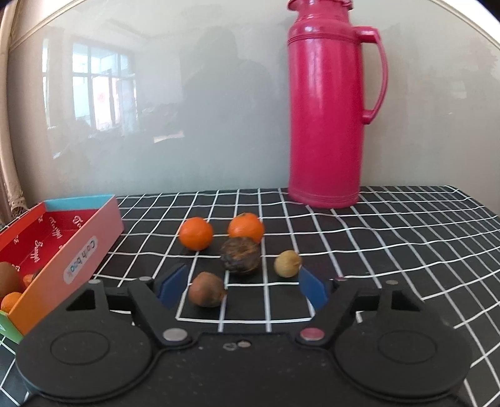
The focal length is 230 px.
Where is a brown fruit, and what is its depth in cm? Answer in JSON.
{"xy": [207, 291], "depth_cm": 18.0}
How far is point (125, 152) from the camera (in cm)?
45.5
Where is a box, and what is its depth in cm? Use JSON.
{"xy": [65, 255], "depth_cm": 17.5}
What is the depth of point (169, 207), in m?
0.388
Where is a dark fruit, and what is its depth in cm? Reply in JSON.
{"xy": [240, 253], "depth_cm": 22.7}
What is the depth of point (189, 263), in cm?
25.1
